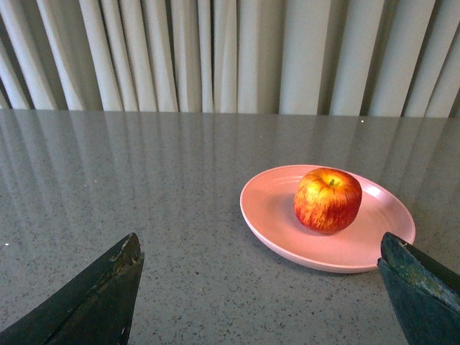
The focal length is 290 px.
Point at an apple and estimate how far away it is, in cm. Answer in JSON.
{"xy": [328, 199], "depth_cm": 29.1}
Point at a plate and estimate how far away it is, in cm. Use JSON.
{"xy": [273, 216], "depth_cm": 35.2}
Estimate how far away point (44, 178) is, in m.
0.435
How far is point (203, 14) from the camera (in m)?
0.608
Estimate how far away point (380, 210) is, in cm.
35.3
